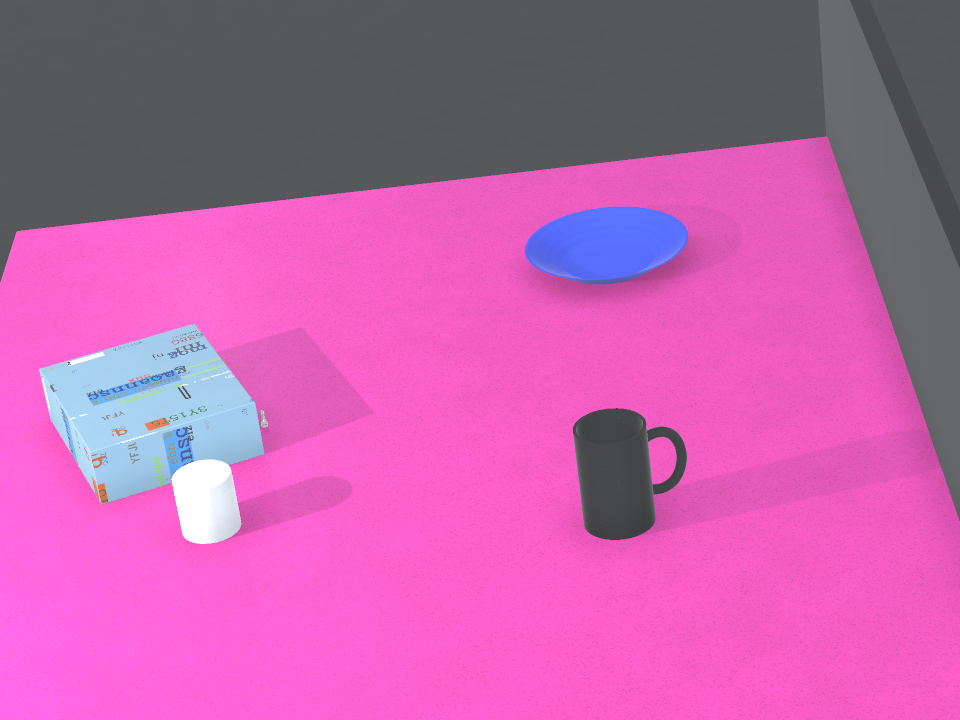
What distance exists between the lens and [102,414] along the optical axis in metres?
2.63

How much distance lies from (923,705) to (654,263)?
86.2 centimetres

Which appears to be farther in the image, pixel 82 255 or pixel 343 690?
pixel 82 255

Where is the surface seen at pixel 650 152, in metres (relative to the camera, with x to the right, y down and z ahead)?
(0.344, -0.419, 5.285)

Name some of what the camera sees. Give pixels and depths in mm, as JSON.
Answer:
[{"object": "cylinder", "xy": [206, 501], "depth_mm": 2481}, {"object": "box", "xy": [150, 411], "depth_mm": 2621}]

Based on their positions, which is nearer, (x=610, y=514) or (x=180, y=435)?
(x=610, y=514)

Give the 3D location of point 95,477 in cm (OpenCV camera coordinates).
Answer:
(-37.9, 11.6, 257.8)

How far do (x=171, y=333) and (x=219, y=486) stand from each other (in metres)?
0.33

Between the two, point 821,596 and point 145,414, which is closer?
point 821,596

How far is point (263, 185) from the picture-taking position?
17.616ft

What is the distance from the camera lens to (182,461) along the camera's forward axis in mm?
2608

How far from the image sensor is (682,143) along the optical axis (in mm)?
5305

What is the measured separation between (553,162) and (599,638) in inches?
121.20

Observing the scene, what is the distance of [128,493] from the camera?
8.526 ft

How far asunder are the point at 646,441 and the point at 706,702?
30.3 cm

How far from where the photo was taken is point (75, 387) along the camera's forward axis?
2.69m

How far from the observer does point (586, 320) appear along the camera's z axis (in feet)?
9.23

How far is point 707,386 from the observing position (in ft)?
8.72
